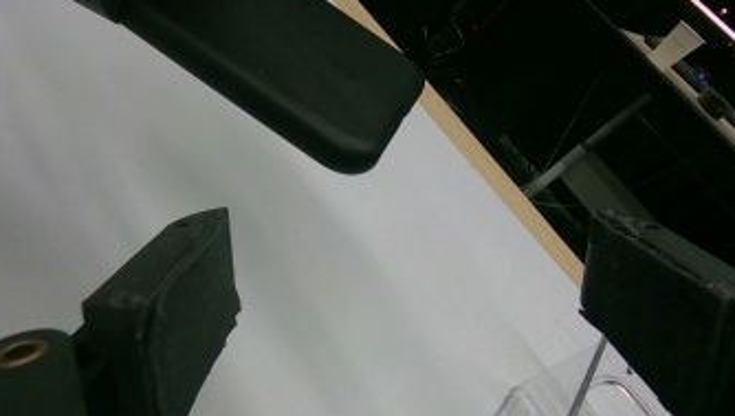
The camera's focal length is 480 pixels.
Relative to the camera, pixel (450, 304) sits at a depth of 32.3 centimeters.
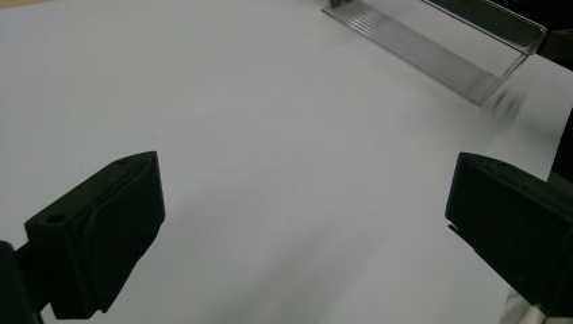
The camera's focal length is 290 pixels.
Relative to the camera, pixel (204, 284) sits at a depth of 17.4 centimeters.
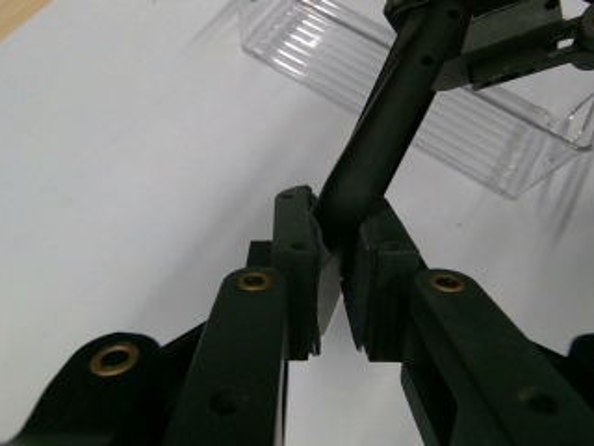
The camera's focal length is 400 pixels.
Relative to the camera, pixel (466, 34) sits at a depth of 10.5 centimeters.
